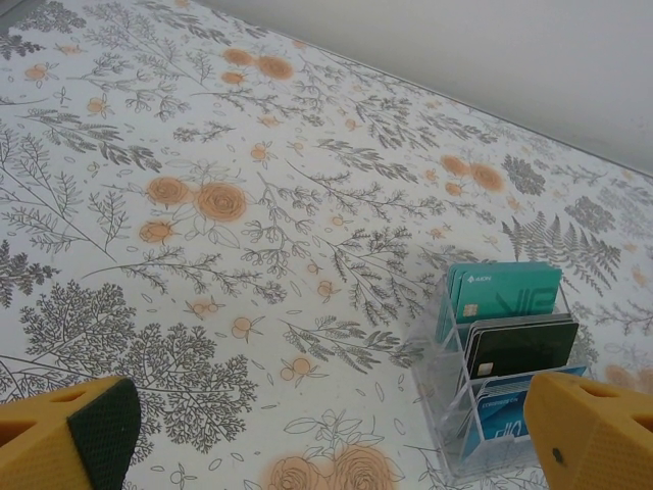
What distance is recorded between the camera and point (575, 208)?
1.519 feet

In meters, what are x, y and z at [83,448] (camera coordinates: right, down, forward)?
(-0.045, 0.038, 0.075)

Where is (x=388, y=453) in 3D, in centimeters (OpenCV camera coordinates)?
(4.1, 13.1, 25.1)

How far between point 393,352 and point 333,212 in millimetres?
128

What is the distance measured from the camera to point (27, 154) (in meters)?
0.291

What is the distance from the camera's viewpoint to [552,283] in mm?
285

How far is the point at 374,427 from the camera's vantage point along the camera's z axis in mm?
257

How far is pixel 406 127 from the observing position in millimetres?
452

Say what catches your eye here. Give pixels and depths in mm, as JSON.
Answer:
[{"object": "blue card", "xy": [498, 421], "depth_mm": 241}, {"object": "teal card", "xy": [505, 292], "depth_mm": 271}, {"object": "rack", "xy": [441, 381], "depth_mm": 257}, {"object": "black card", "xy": [522, 342], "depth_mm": 258}]

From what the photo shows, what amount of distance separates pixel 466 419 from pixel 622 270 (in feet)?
1.026

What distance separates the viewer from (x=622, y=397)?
0.075m

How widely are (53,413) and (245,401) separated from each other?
182mm

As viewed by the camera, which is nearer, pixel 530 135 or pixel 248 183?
pixel 248 183

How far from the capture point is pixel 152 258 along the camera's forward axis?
27.6 centimetres

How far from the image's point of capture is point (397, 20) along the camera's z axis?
19.99 inches

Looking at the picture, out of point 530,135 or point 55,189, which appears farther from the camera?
point 530,135

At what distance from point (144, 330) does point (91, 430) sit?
18.4 cm

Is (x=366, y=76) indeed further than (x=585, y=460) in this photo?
Yes
